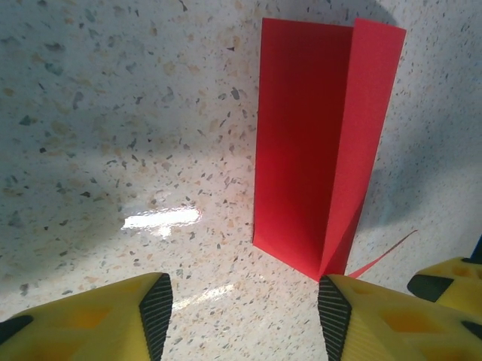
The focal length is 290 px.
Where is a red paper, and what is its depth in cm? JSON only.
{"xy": [328, 74], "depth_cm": 10.0}
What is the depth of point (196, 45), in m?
0.097
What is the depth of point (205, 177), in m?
0.118
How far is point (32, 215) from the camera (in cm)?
8.6
